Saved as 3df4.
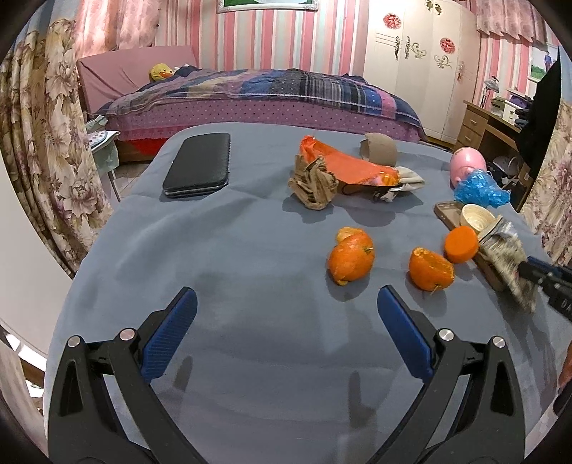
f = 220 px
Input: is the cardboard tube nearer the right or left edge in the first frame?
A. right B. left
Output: A
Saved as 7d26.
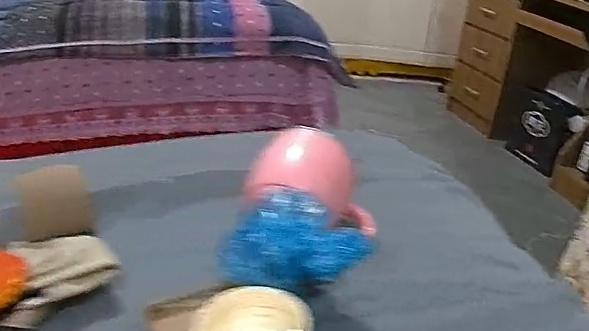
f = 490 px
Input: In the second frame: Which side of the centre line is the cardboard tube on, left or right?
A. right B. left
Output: B
